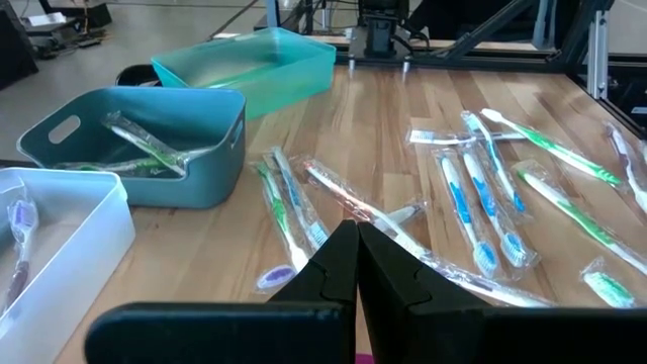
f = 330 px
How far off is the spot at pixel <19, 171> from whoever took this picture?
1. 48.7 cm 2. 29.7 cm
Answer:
2.
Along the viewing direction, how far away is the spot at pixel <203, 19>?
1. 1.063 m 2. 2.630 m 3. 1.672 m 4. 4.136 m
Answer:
4.
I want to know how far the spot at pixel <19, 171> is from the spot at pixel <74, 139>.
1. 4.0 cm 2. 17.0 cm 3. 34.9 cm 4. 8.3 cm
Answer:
4.
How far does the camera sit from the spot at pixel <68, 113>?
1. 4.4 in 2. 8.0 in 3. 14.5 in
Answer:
3.
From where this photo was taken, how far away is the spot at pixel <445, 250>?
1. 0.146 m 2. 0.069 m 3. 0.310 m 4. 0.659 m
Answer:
3.
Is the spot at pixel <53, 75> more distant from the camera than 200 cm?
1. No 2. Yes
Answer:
2.
